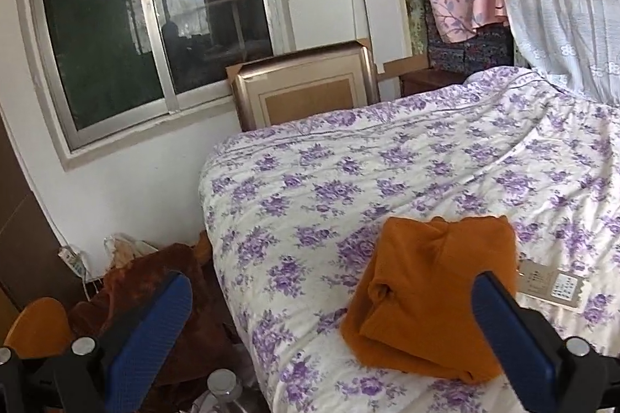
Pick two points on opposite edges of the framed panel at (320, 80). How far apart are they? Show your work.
True size ~ 63.8 cm
Edge pixels: (235, 99), (375, 69)
Size in pixels = sqrt((375 - 235)**2 + (99 - 69)**2) = 143 px
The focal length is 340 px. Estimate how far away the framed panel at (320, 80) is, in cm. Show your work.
Depth = focal length * true size / size in pixels = 340 * 63.8 / 143 = 151.7 cm
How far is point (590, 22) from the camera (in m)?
0.630
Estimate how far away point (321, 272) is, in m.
0.387
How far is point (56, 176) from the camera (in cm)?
117.9
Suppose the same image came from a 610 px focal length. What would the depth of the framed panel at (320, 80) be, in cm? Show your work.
Depth = focal length * true size / size in pixels = 610 * 63.8 / 143 = 272.2 cm
